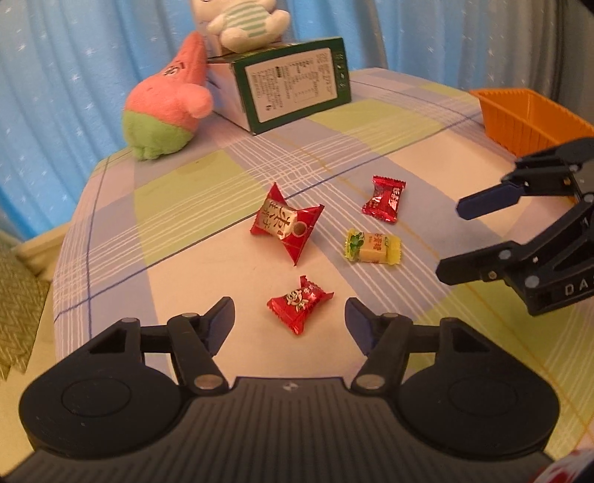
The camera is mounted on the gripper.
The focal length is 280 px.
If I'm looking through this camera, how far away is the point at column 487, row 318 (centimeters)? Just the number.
15.5
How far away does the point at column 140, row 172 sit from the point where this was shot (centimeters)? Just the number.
40.1
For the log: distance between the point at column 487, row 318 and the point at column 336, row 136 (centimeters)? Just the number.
29.7
